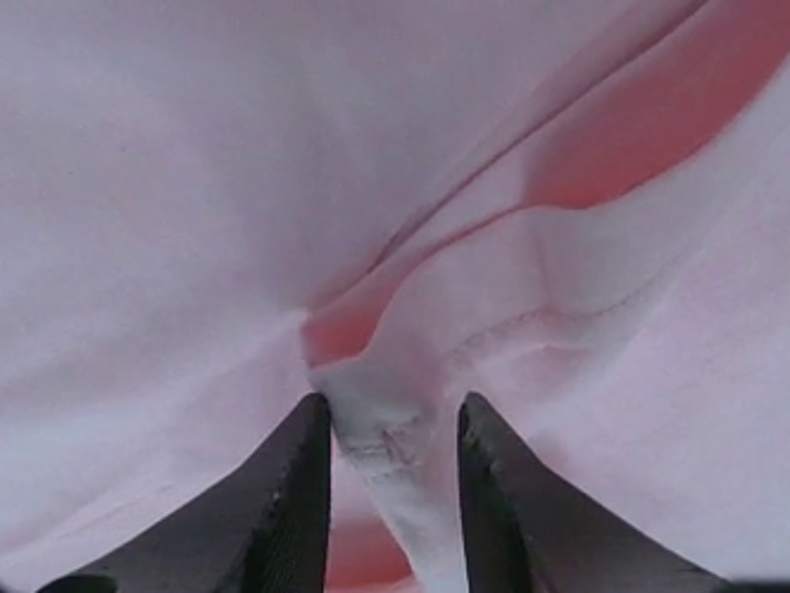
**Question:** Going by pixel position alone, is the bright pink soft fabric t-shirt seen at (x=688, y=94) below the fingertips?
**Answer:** nope

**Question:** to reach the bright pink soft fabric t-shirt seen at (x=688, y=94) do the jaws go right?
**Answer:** yep

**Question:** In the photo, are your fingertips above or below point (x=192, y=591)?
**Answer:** above

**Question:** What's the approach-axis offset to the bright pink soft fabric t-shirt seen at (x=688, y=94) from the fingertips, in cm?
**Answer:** about 2.9 centimetres

